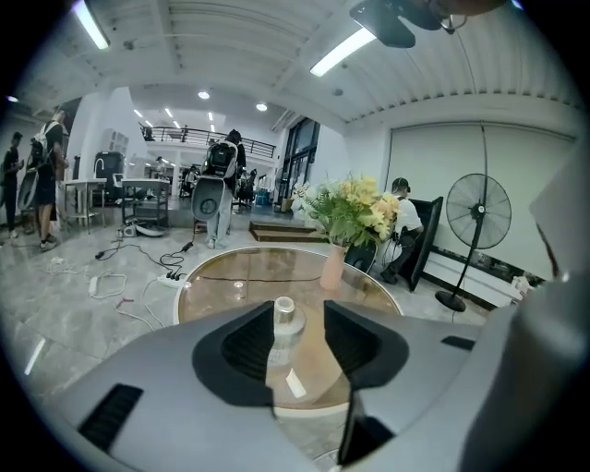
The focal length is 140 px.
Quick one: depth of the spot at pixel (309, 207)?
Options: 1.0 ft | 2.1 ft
1.0 ft
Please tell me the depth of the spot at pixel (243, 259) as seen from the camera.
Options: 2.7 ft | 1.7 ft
1.7 ft
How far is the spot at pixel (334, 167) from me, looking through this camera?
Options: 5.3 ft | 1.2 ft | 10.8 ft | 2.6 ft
10.8 ft
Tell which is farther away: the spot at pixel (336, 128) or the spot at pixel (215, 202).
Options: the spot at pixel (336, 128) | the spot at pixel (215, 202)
the spot at pixel (336, 128)
